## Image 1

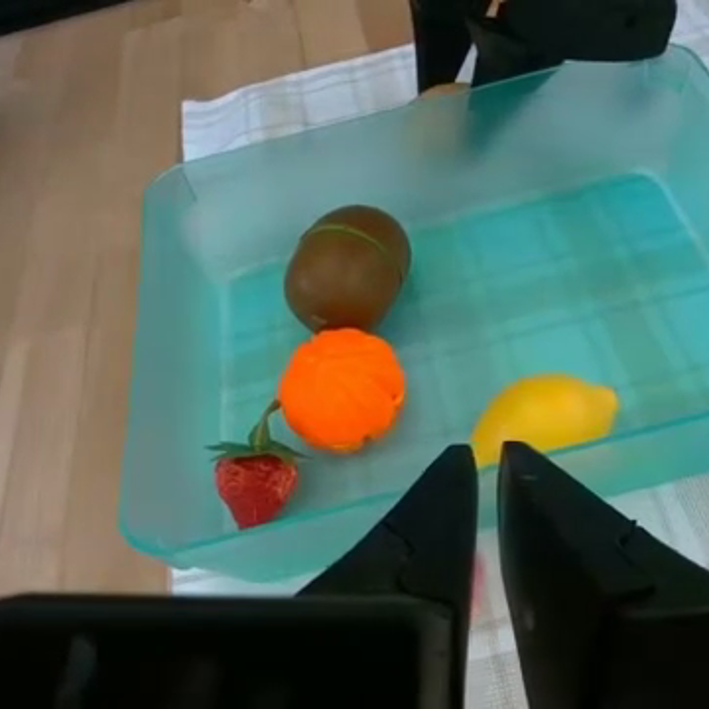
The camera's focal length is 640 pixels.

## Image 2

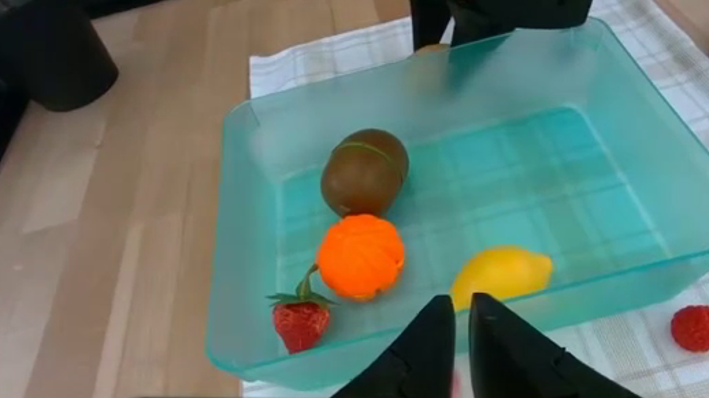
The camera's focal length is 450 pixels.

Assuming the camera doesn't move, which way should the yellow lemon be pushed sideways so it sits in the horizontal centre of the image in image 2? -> Left
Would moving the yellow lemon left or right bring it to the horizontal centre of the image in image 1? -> Left
